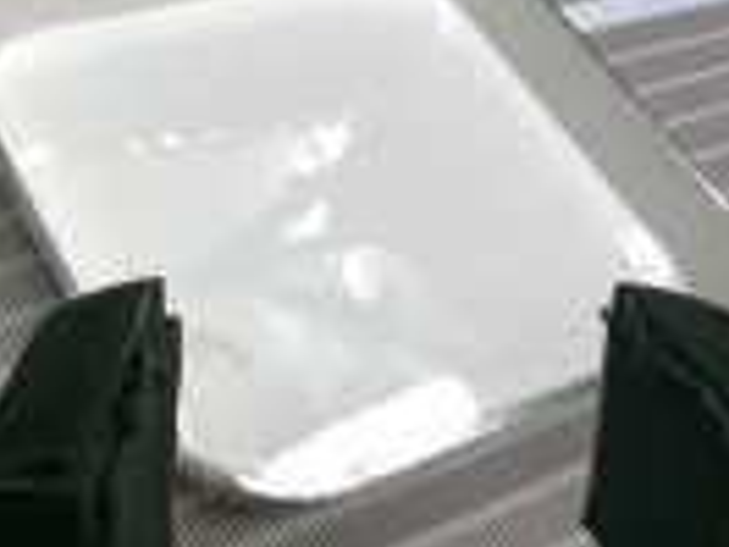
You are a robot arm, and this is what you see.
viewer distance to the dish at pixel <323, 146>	288 millimetres
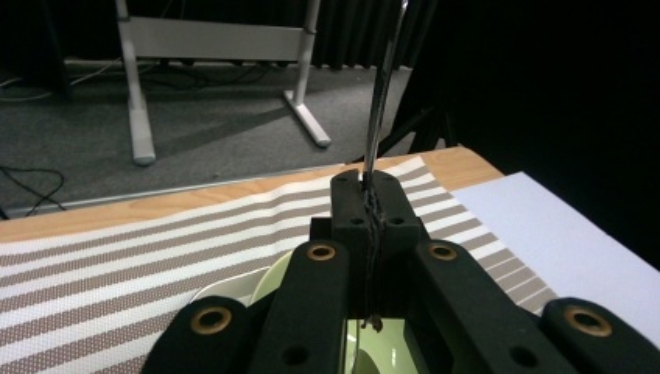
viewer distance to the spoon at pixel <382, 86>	91 millimetres
